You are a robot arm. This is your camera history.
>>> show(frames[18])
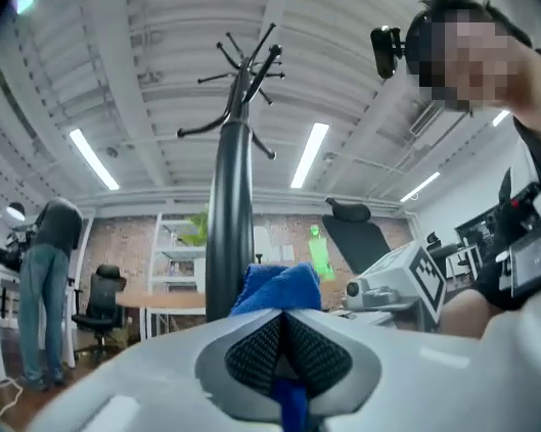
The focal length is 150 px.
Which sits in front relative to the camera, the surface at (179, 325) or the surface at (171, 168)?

The surface at (179, 325).

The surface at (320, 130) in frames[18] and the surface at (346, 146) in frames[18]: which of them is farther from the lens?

The surface at (346, 146) in frames[18].

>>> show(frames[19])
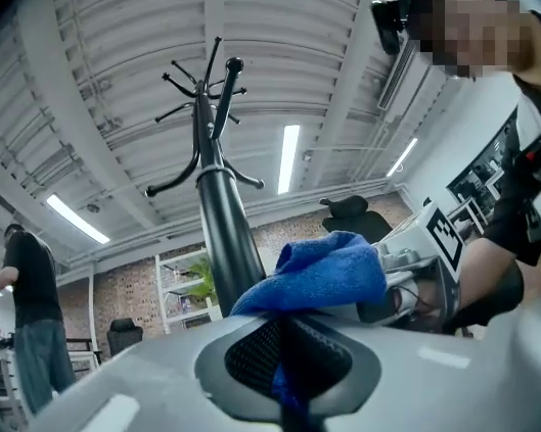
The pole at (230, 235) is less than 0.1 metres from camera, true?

No.

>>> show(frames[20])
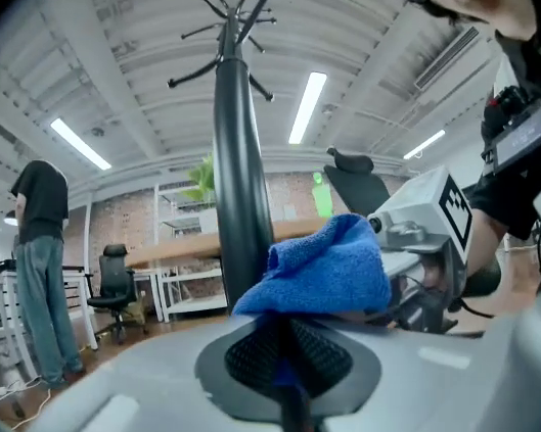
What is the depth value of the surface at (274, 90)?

1.99 metres.

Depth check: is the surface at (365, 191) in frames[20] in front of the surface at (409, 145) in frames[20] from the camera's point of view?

Yes.

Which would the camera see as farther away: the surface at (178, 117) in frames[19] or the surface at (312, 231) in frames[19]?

The surface at (312, 231) in frames[19].

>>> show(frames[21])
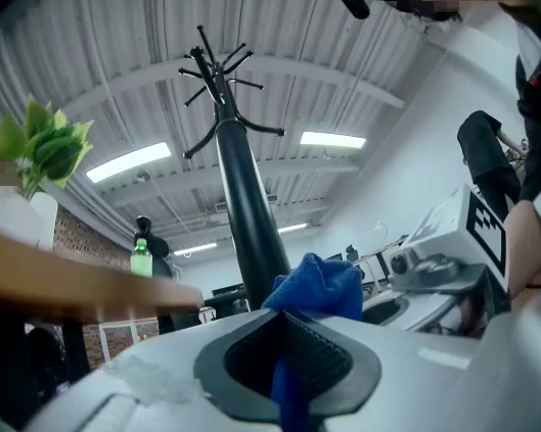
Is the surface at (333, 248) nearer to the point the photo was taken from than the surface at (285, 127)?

No.

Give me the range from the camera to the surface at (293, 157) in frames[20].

3.06 metres.

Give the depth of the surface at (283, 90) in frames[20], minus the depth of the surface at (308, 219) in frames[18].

-1.37 metres.

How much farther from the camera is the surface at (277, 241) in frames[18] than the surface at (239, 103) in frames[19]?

1.23 metres.

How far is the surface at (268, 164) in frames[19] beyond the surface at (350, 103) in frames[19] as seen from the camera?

0.93 metres.

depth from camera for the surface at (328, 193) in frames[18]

3.24 metres.

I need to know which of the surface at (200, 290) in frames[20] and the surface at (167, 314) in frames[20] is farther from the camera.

The surface at (200, 290) in frames[20].

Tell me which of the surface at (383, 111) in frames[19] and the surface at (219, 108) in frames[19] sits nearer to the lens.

The surface at (219, 108) in frames[19].

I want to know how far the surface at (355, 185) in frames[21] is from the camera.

3.64 metres.

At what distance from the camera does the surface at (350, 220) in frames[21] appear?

4.07 metres.

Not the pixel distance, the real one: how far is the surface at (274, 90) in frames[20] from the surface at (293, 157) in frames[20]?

1.33 metres.

